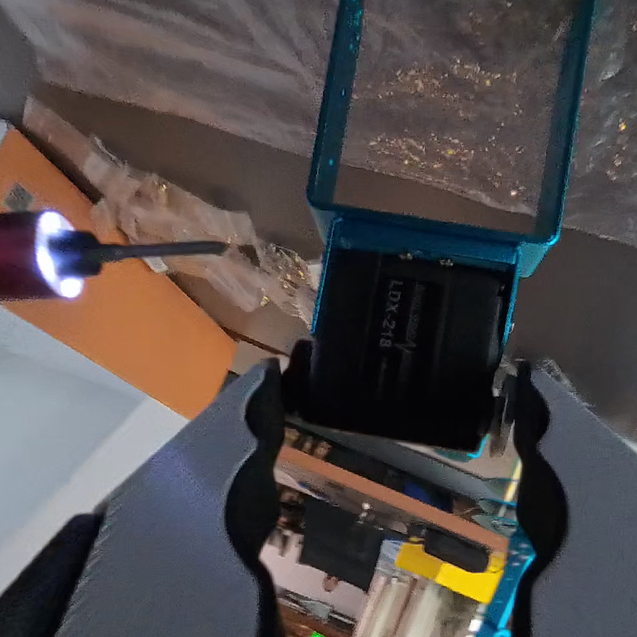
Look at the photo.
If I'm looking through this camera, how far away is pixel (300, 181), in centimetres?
30.4
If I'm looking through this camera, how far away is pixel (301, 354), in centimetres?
14.8
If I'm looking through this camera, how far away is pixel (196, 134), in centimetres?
30.9
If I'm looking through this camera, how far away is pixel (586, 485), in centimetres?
8.9
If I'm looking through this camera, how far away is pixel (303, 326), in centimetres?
48.8
